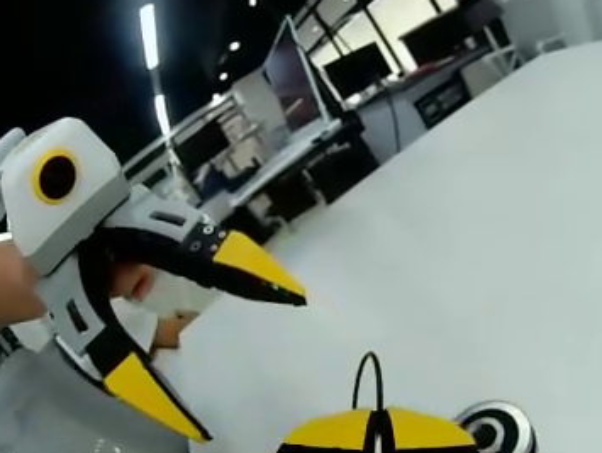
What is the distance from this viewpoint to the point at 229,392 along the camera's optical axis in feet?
1.042

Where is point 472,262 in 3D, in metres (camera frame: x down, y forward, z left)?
(0.029, 0.263, -0.136)

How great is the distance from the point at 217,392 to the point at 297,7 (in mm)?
4592

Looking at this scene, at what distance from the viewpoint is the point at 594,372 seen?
0.396 ft

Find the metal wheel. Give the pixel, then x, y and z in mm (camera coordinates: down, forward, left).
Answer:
[496, 438], at (91, 116, -78)

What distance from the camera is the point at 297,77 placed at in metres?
0.714

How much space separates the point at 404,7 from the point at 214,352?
3.683 meters

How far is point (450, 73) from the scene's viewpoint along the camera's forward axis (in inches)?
74.03

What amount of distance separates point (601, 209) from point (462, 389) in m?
0.179

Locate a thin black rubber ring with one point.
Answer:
(360, 379)

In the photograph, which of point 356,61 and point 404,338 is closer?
point 404,338

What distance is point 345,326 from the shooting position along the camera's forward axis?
29.8 centimetres

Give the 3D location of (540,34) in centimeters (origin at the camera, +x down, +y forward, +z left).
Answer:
(-124.4, 165.2, -142.8)

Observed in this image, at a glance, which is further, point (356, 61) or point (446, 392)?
point (356, 61)

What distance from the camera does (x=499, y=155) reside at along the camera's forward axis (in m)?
0.399

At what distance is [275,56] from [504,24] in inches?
77.21

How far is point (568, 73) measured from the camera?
0.514 m

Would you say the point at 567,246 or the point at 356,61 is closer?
the point at 567,246

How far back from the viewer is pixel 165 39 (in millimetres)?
3115
